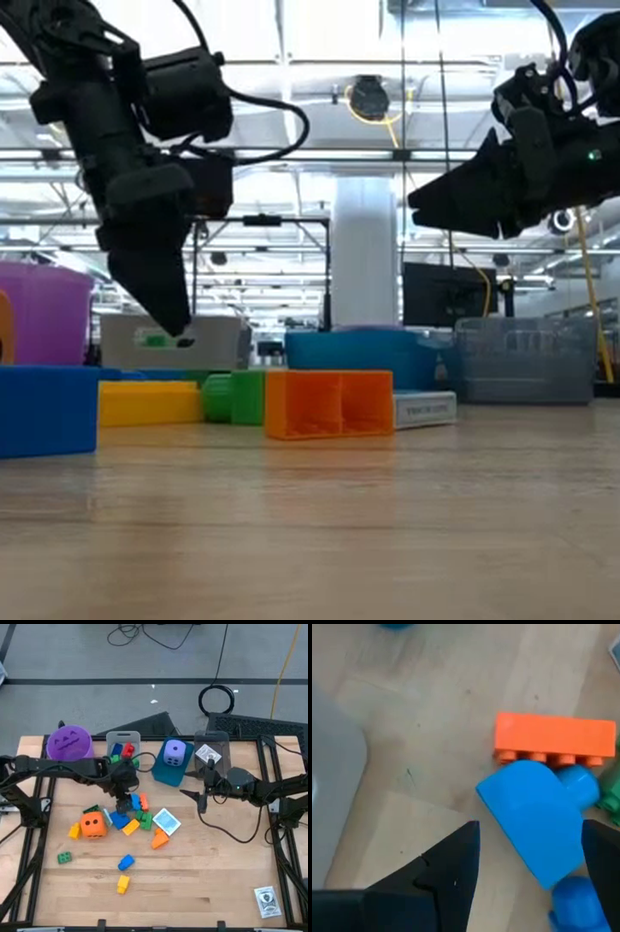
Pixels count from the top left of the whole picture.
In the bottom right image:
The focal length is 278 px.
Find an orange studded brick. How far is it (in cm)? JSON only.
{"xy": [553, 739], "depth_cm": 14.3}
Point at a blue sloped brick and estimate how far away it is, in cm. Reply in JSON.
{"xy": [537, 821], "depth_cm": 13.8}
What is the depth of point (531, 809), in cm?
13.7
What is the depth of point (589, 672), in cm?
17.9
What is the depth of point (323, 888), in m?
0.155
